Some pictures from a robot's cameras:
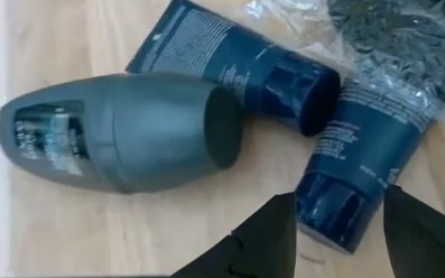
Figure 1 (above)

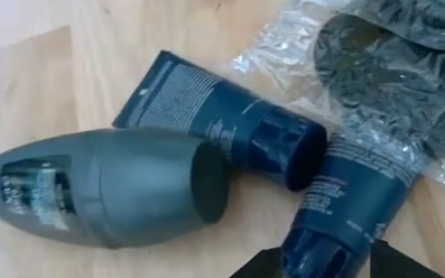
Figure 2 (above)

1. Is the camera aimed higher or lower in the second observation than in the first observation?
Higher.
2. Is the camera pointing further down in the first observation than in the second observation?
Yes.
